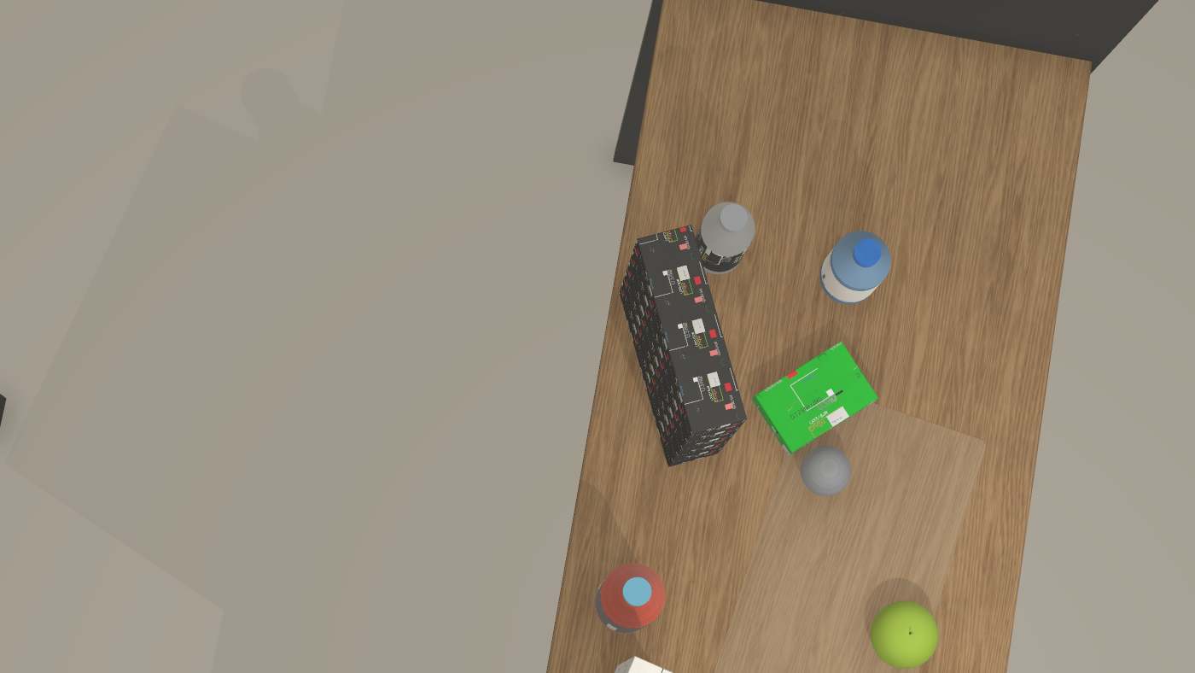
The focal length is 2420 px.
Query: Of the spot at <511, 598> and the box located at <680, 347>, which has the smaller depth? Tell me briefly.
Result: The box located at <680, 347>, it seems.
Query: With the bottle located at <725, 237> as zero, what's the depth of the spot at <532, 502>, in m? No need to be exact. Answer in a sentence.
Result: That's about 1.0 m.
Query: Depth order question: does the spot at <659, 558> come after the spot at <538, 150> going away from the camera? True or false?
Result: false
